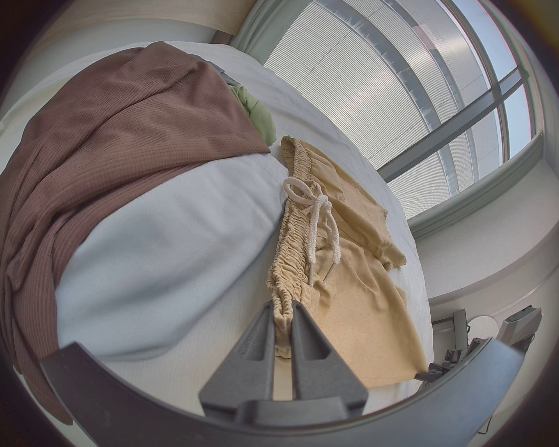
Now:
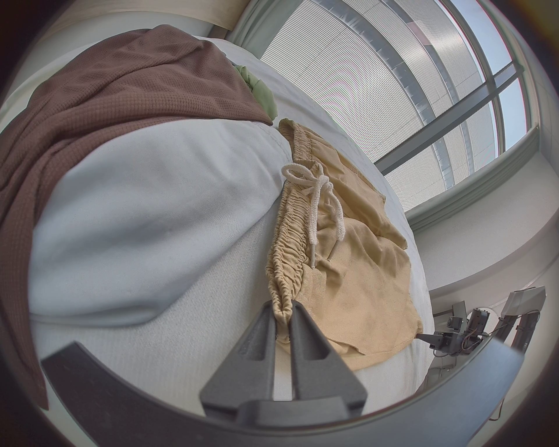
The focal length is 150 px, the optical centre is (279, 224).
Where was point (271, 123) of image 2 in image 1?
[268, 151]
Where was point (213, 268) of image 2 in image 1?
[212, 308]
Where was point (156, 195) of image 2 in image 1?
[158, 261]
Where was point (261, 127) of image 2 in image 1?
[256, 160]
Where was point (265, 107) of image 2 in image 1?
[263, 133]
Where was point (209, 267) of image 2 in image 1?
[209, 307]
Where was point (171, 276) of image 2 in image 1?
[178, 321]
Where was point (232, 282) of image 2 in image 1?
[229, 318]
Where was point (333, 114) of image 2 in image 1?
[337, 121]
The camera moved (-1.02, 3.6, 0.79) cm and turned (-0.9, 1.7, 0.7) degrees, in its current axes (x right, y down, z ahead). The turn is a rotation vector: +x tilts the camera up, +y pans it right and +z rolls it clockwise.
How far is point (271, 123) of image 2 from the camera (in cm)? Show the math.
Same point in image 1: (268, 151)
Lens distortion: too large to triangulate
Depth ≈ 18.0 cm
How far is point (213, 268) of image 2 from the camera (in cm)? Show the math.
Same point in image 1: (212, 308)
Lens distortion: too large to triangulate
Depth ≈ 9.7 cm
